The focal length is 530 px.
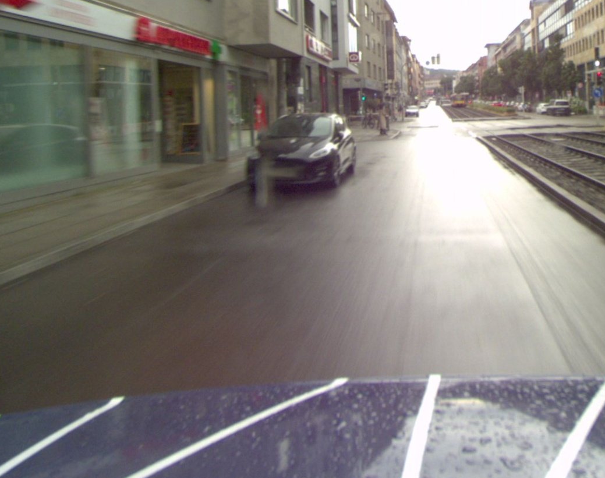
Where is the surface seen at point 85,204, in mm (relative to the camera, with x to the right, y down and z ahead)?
(-3488, -703, 10280)

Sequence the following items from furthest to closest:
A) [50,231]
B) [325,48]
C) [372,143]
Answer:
[325,48] > [372,143] > [50,231]

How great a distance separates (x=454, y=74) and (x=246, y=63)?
53.3m

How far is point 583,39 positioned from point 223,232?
230ft

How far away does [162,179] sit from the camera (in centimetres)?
1295

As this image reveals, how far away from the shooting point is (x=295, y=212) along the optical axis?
29.9 feet

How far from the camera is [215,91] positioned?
50.3ft

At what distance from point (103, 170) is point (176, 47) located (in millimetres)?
3505

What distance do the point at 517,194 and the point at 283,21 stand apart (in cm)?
1079

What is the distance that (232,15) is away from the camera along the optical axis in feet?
50.9

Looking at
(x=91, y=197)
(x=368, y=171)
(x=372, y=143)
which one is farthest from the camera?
(x=372, y=143)

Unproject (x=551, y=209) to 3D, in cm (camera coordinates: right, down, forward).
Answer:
(394, -36, 790)

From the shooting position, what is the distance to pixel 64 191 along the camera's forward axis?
10.0 metres

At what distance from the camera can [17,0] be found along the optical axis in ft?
24.4

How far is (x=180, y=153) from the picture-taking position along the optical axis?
1536 cm

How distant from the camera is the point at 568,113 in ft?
177

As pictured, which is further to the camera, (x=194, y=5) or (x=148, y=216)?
(x=194, y=5)

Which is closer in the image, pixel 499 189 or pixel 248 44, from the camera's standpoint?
pixel 499 189

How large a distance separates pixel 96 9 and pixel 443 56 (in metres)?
47.9

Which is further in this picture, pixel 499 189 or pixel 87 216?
pixel 499 189

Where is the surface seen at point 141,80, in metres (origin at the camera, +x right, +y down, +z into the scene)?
(-3.40, -3.50, 12.37)

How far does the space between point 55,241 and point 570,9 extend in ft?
256

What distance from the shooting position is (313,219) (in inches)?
322
